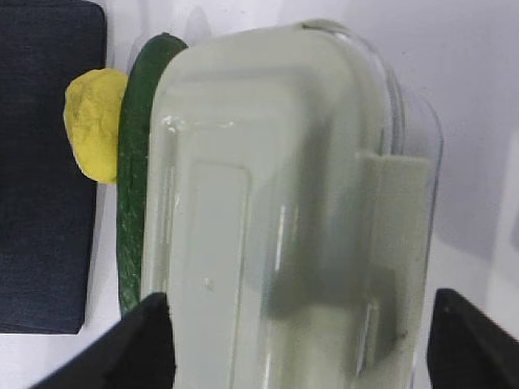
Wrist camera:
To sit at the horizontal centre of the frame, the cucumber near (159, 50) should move right.
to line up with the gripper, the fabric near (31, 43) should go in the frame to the right.
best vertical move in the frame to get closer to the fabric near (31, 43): up
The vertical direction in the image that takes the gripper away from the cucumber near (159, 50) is down.
